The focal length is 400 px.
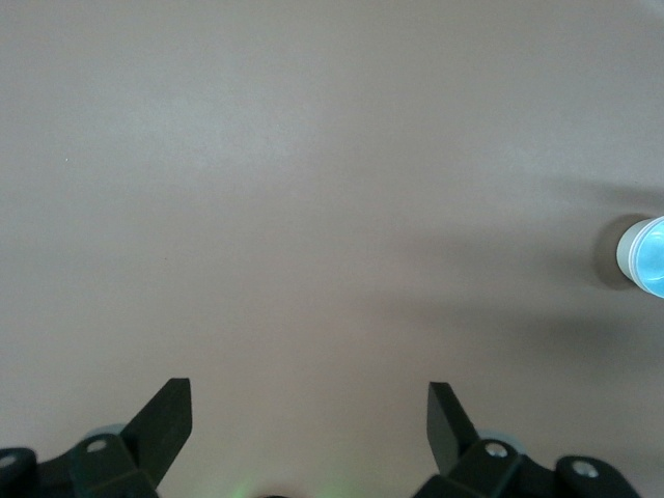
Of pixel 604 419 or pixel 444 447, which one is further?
pixel 604 419

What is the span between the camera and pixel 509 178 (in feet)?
1.96

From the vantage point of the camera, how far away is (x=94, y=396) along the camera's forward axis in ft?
2.21

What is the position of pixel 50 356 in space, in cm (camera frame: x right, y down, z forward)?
(-47.5, 17.1, 66.3)

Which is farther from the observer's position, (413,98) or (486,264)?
(486,264)

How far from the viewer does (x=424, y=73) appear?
0.57m

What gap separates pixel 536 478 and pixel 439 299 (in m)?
0.54

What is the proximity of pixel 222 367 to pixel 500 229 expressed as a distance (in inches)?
19.42

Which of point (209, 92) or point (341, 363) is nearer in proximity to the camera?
point (209, 92)

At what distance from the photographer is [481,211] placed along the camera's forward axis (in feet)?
1.99

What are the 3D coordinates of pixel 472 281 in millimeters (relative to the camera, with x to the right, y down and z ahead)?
(213, 44, 624)

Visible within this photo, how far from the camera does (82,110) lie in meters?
0.60

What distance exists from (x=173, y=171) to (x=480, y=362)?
0.57 meters

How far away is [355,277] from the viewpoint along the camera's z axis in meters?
0.63

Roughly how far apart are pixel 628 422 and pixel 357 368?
454 mm

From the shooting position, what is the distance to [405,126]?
0.59 m

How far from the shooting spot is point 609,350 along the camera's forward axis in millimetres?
636

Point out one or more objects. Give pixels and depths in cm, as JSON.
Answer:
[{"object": "bowl", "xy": [642, 257], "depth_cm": 55.8}]
